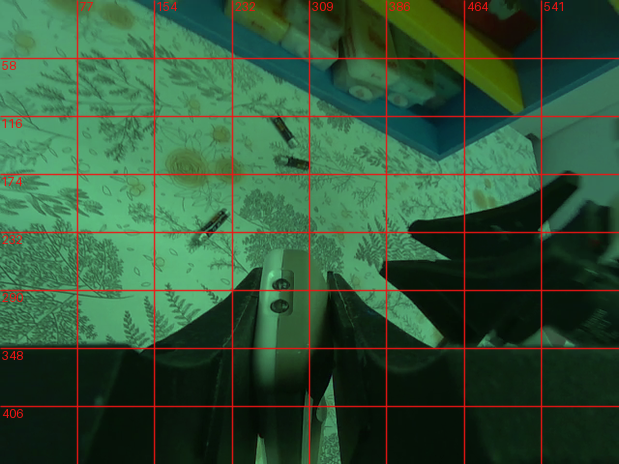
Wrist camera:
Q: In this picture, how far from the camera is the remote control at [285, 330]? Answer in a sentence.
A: It's 3.8 in away.
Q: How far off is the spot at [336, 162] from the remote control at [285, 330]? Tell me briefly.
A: Straight line: 15.1 in.
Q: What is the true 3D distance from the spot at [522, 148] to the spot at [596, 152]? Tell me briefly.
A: Just about 5.5 in.
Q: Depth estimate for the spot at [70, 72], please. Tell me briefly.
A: Close to 12.3 in.
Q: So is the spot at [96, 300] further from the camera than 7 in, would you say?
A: yes
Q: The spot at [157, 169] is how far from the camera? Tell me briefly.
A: Around 13.0 in.
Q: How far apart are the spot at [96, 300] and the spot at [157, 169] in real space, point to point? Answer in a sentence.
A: The distance is about 4.8 in.
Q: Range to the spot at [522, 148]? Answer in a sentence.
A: That's 31.7 in.
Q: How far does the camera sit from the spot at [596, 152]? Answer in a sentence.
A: The spot at [596, 152] sits about 30.5 in away.
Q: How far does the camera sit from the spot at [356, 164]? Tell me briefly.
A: Close to 18.9 in.
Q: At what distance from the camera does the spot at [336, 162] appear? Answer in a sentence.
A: The camera is 18.1 in from the spot at [336, 162].
